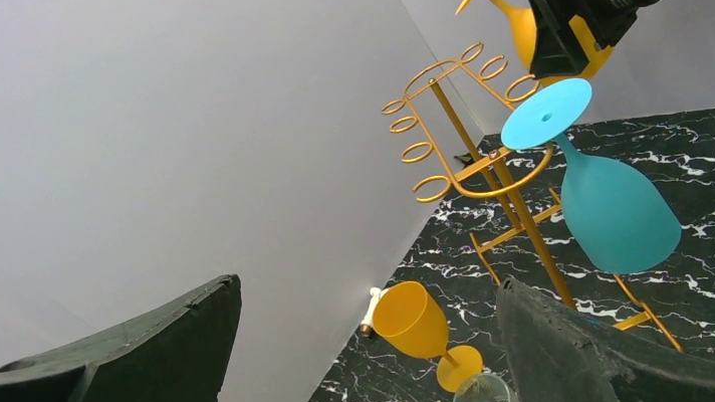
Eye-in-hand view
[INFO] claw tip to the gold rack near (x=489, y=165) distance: 24 cm
